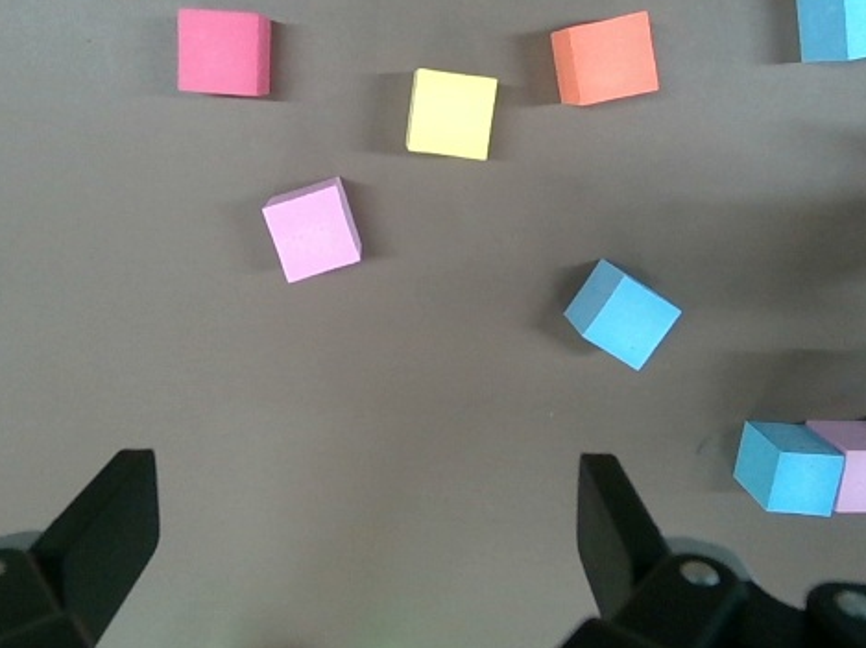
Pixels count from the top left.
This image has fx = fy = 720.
If I put my fingers on the left side of the pink block located at <224, 48>, from the camera's view, are they between the pink block located at <224, 48> and the light blue foam cube located at <789, 466>?
=> No.
If the light blue foam cube located at <789, 466> were stacked directly on top of the pink block located at <224, 48>, which way would the light blue foam cube located at <789, 466> have to shift sideways in the image: right or left?
=> Left.
